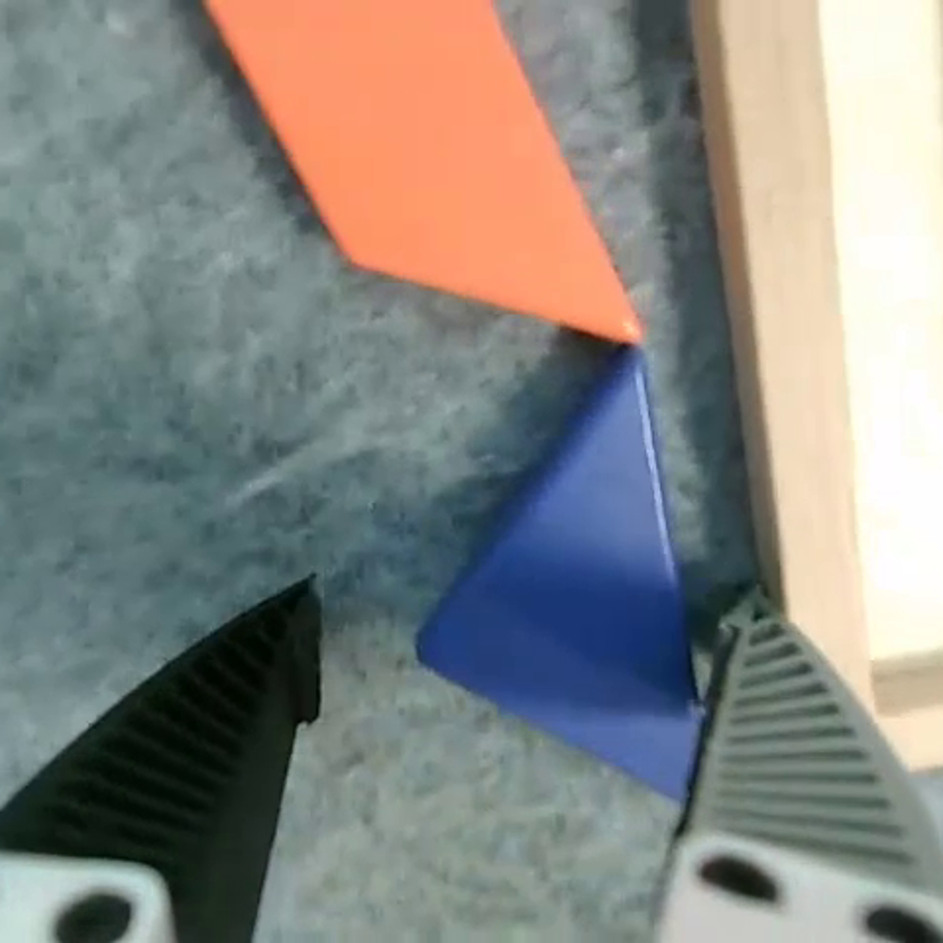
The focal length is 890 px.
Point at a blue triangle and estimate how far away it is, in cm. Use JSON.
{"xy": [560, 623], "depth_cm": 11.1}
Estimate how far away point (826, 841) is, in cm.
7.7
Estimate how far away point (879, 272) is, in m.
0.103
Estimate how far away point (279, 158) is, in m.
0.104
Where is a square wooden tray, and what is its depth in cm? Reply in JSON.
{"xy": [849, 109], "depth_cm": 9.7}
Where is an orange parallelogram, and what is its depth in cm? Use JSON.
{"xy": [399, 107], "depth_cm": 9.4}
